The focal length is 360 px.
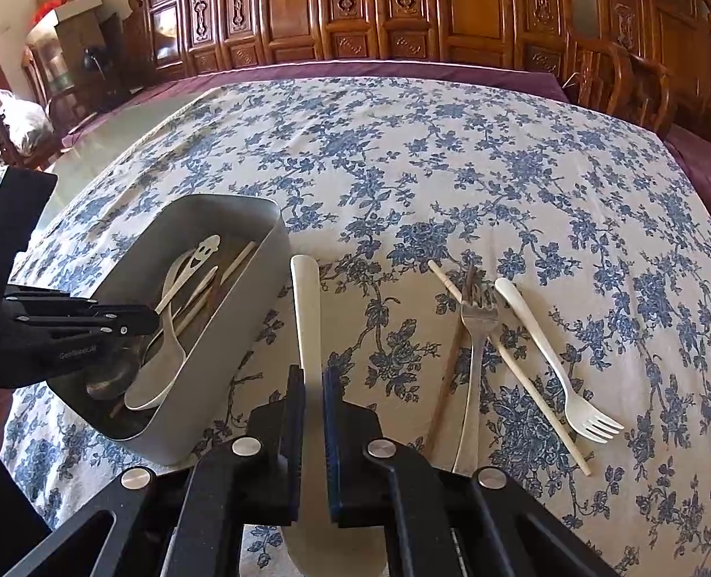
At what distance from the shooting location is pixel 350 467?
0.075 m

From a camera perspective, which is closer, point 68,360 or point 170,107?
point 68,360

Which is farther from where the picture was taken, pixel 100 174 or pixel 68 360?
pixel 100 174

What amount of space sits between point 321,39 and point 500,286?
1.314m

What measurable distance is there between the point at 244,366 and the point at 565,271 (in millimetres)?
271

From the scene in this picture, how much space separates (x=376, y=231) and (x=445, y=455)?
20.0 cm

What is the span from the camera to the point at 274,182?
0.387m

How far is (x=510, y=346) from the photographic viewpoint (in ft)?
0.760

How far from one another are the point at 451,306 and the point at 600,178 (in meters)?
0.305

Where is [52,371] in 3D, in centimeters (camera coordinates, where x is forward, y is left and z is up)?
(12.2, 14.6, -4.1)

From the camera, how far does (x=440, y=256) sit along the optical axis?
292 millimetres

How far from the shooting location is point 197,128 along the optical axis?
21.63 inches

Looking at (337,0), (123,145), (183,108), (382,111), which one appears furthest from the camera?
(337,0)

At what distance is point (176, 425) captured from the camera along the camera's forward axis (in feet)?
0.577

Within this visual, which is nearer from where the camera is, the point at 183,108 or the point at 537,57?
the point at 183,108

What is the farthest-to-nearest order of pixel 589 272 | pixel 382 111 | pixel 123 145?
pixel 123 145, pixel 382 111, pixel 589 272

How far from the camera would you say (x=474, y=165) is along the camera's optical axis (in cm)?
37.6

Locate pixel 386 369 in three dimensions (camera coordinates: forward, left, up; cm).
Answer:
(23.0, -2.1, -5.3)

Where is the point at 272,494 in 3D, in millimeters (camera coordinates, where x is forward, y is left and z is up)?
(65, 17, -44)

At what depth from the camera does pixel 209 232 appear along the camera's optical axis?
1.044 feet

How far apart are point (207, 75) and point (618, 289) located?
166.5cm

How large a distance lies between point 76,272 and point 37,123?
68.89 inches

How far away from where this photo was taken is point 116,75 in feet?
4.333
